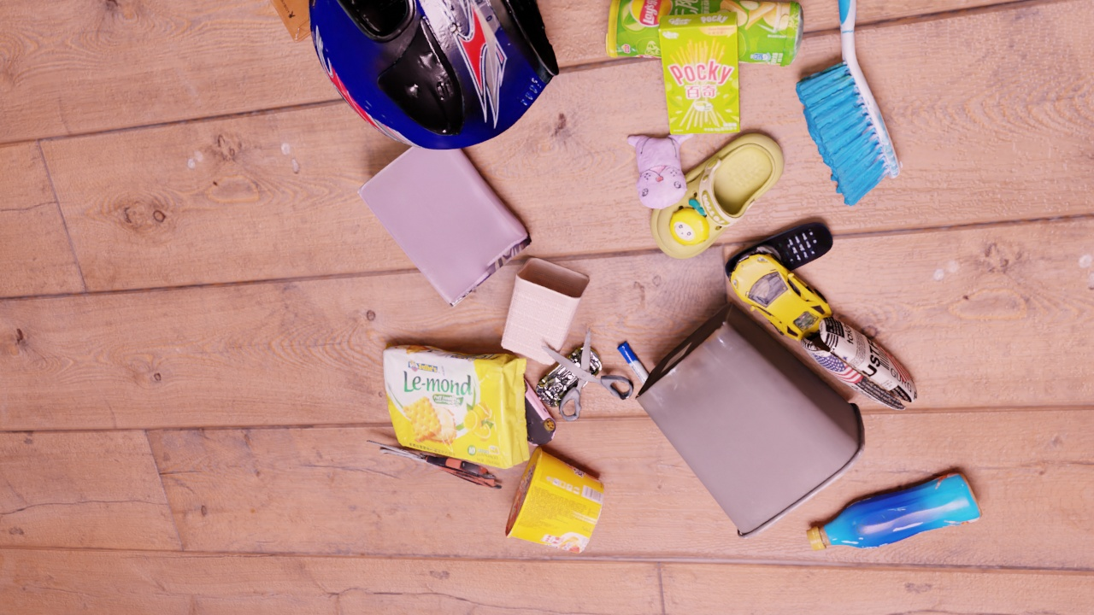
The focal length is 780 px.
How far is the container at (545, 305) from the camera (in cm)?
106.3
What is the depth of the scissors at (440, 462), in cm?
118.6
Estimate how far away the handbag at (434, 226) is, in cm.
104.3
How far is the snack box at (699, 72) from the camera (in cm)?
90.6
